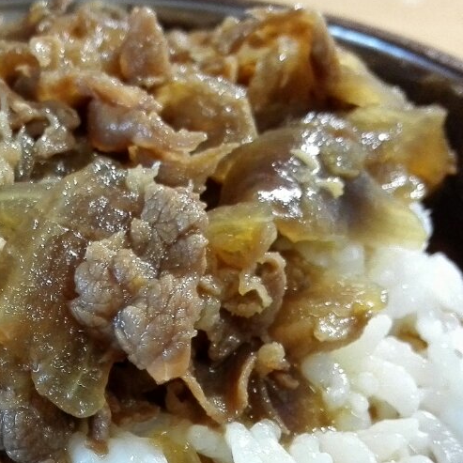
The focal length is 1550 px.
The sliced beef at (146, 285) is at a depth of 19.5 cm.
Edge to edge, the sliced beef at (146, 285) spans 1.6 cm.
